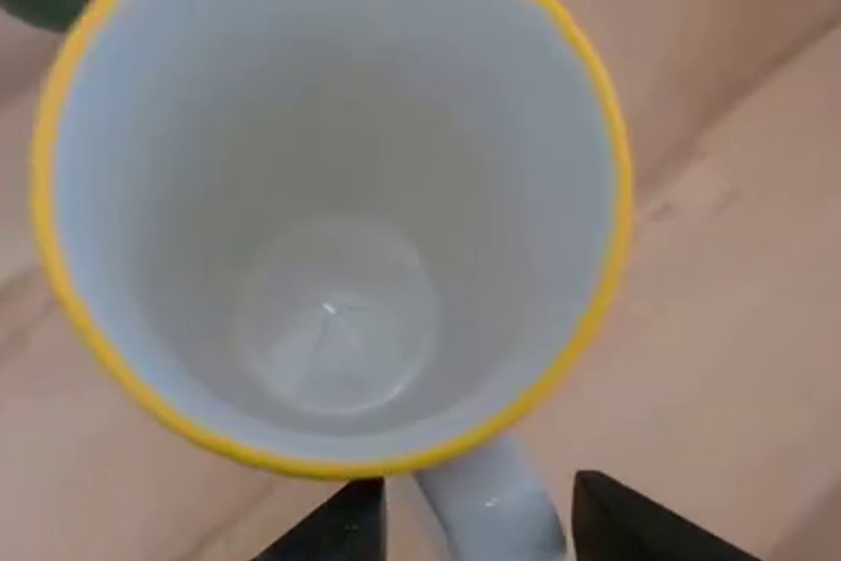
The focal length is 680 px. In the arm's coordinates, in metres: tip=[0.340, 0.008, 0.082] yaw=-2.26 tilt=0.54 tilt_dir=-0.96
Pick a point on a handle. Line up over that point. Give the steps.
Handle: pixel (500, 547)
Where the gripper would land: (490, 492)
Error right in the picture ≈ 0.000 m
Error up in the picture ≈ -0.008 m
Picture right, in the arm's axes = (cos(yaw), sin(yaw)) = (cos(-2.26), sin(-2.26)) = (-0.636, -0.772)
Picture up, in the arm's axes = (-sin(yaw), cos(yaw)) = (0.772, -0.636)
Move = error right × picture right + error up × picture up = 0.000 × (-0.636, -0.772) + (-0.008) × (0.772, -0.636) = (-0.006, 0.005) m
Target = tip + move = (0.340, 0.008) + (-0.006, 0.005) = (0.334, 0.013) m
Length of the move = √((-0.006)² + 0.005²) = 0.008 m
Lined up before moving (within 0.02 m)? 0.008 < 0.02, so yes
